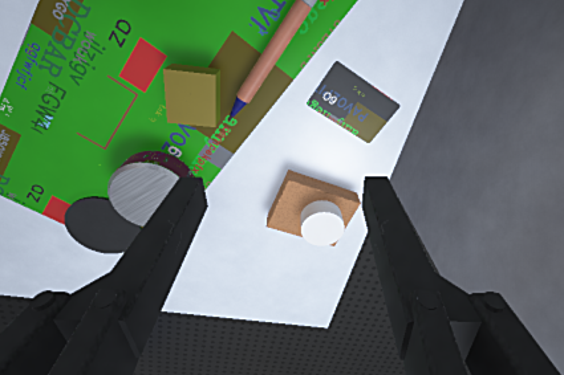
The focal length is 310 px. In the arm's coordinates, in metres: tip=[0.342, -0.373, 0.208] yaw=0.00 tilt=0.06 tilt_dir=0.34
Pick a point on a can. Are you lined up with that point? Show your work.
Can: pixel (145, 183)
Where the gripper would land: (285, 75)
Offset right in the image ≈ -0.148 m
Offset up in the image ≈ -0.098 m
Image right, in the arm's axes = (cos(yaw), sin(yaw)) = (cos(0.00), sin(0.00)) = (1.000, 0.000)
Image up, in the arm's axes = (-sin(yaw), cos(yaw)) = (0.000, 1.000)
Move = offset right × image right + offset up × image up = -0.148 × (1.000, 0.000) + (-0.098) × (0.000, 1.000) = (-0.148, -0.098) m
Target = tip + move = (0.342, -0.373) + (-0.148, -0.098) = (0.194, -0.471) m
Distance to move = √((-0.148)² + (-0.098)²) = 0.178 m
Lined up (within 0.02 m)? 0.178 ≥ 0.02, so no
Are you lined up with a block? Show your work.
Block: pixel (193, 94)
Where the gripper would land: (285, 75)
Offset right in the image ≈ -0.087 m
Offset up in the image ≈ -0.009 m
Image right, in the arm's axes = (cos(yaw), sin(yaw)) = (cos(0.00), sin(0.00)) = (1.000, 0.000)
Image up, in the arm's axes = (-sin(yaw), cos(yaw)) = (0.000, 1.000)
Move = offset right × image right + offset up × image up = -0.087 × (1.000, 0.000) + (-0.009) × (0.000, 1.000) = (-0.087, -0.009) m
Target = tip + move = (0.342, -0.373) + (-0.087, -0.009) = (0.255, -0.382) m
Distance to move = √((-0.087)² + (-0.009)²) = 0.087 m
Lined up (within 0.02 m)? 0.087 ≥ 0.02, so no
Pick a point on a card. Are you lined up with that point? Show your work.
Card: pixel (352, 102)
Where the gripper would land: (285, 75)
Offset right in the image ≈ 0.068 m
Offset up in the image ≈ -0.029 m
Image right, in the arm's axes = (cos(yaw), sin(yaw)) = (cos(0.00), sin(0.00)) = (1.000, 0.000)
Image up, in the arm's axes = (-sin(yaw), cos(yaw)) = (0.000, 1.000)
Move = offset right × image right + offset up × image up = 0.068 × (1.000, 0.000) + (-0.029) × (0.000, 1.000) = (0.068, -0.029) m
Target = tip + move = (0.342, -0.373) + (0.068, -0.029) = (0.410, -0.402) m
Distance to move = √(0.068² + (-0.029)²) = 0.074 m
Lined up (within 0.02 m)? 0.074 ≥ 0.02, so no
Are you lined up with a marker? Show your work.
Marker: pixel (276, 47)
Where the gripper would land: (285, 75)
Offset right in the image ≈ -0.008 m
Offset up in the image ≈ 0.030 m
Image right, in the arm's axes = (cos(yaw), sin(yaw)) = (cos(0.00), sin(0.00)) = (1.000, 0.000)
Image up, in the arm's axes = (-sin(yaw), cos(yaw)) = (0.000, 1.000)
Move = offset right × image right + offset up × image up = -0.008 × (1.000, 0.000) + 0.030 × (0.000, 1.000) = (-0.008, 0.030) m
Target = tip + move = (0.342, -0.373) + (-0.008, 0.030) = (0.334, -0.343) m
Distance to move = √((-0.008)² + 0.030²) = 0.031 m
Lined up (within 0.02 m)? 0.031 ≥ 0.02, so no
